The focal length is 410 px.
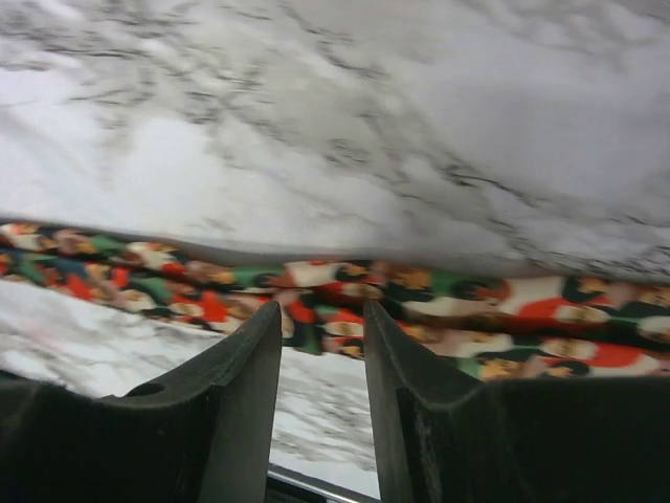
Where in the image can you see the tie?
[471, 304]

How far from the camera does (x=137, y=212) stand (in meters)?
0.189

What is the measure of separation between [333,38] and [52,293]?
25.2cm

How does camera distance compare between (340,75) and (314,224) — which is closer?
(340,75)

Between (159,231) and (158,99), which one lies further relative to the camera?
(159,231)

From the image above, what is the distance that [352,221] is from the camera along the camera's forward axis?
15.8cm

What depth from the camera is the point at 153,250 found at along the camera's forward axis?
0.635 ft

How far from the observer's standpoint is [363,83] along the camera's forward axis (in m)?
0.123

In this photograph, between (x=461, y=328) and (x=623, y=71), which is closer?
(x=623, y=71)

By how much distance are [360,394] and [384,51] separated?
0.186 meters

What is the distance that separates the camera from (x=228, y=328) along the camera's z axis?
8.32 inches

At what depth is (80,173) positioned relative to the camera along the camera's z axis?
18.3 centimetres

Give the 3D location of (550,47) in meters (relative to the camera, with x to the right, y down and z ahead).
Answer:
(0.055, -0.053, 0.105)

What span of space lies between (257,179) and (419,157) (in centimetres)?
6.3

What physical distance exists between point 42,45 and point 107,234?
89 millimetres

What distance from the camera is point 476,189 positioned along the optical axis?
13.5cm

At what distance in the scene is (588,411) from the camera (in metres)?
0.032

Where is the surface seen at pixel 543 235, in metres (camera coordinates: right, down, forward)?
(0.070, -0.006, 0.139)
